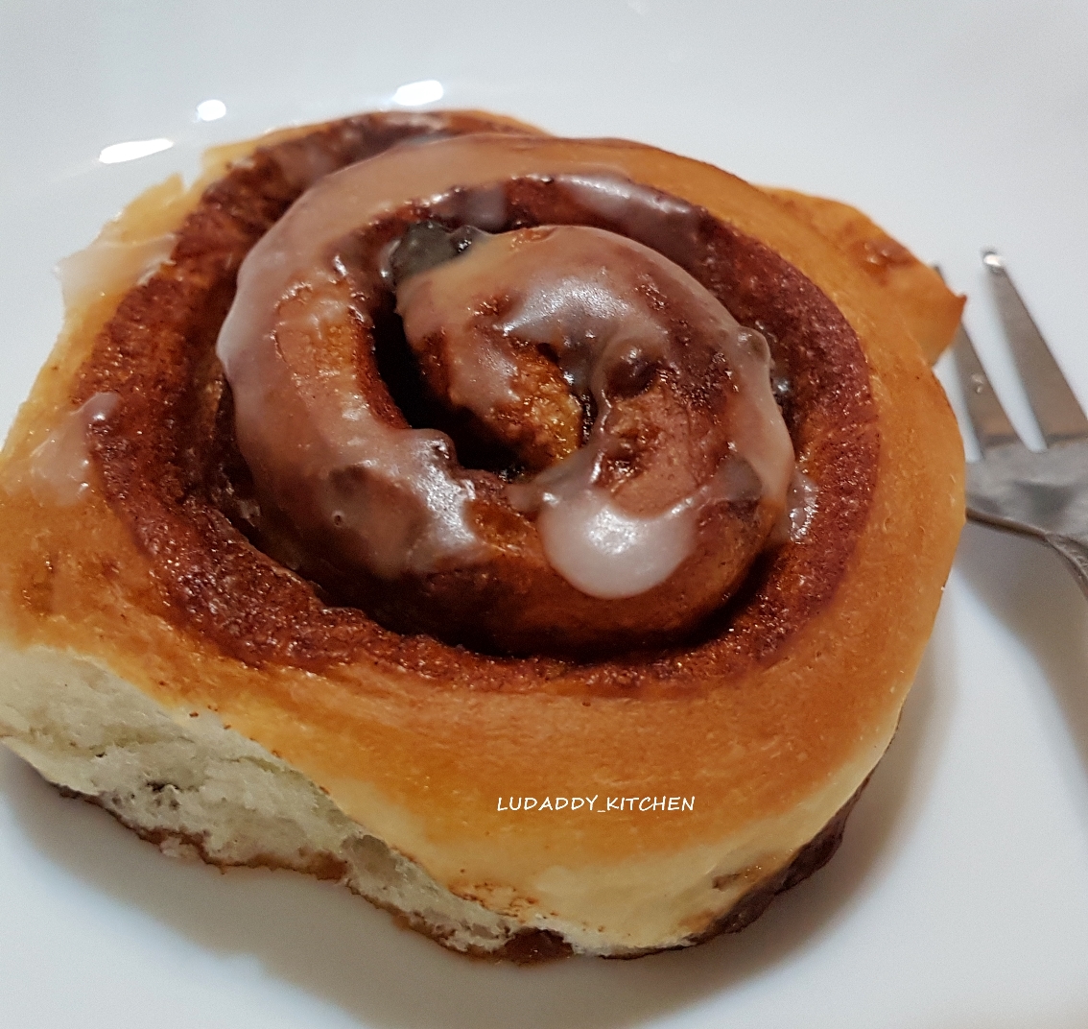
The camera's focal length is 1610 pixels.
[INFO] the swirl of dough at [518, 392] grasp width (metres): 0.051
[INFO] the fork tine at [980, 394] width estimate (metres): 0.003
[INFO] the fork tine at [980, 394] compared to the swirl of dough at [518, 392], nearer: swirl of dough
